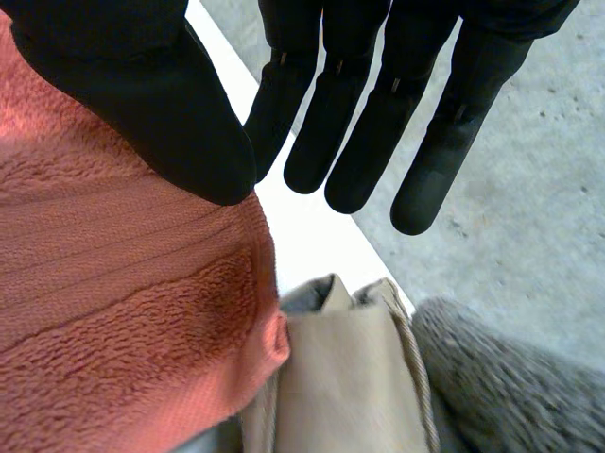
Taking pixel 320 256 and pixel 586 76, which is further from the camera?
pixel 586 76

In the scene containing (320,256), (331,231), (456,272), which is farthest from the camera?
(456,272)

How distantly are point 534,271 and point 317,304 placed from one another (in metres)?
0.356

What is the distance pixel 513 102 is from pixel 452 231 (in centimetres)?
17.3

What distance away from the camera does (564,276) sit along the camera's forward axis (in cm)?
44.5

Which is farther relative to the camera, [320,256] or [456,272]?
[456,272]

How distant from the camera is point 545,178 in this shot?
44.3 cm

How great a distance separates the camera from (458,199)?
0.480 m

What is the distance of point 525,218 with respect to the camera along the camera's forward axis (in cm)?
45.4

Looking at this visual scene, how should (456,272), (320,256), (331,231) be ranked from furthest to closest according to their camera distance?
(456,272), (331,231), (320,256)

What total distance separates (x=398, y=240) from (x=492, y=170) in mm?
147

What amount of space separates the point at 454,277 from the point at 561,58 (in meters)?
0.288

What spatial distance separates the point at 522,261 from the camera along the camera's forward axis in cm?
46.0

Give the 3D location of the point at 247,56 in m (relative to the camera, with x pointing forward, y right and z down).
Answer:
(0.570, -0.080, -0.258)

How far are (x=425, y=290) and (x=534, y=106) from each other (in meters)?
0.264

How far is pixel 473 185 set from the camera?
0.473 meters

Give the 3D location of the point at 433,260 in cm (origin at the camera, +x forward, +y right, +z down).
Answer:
(49.9, 18.0, 4.9)

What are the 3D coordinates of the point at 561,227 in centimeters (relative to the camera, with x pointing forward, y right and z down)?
(44.2, 31.3, 0.5)

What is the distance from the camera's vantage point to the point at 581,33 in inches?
16.41

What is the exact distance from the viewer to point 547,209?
0.445 meters

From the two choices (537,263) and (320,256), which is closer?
(320,256)

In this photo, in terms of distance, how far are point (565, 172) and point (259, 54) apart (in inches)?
17.40

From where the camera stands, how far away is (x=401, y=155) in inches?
19.74
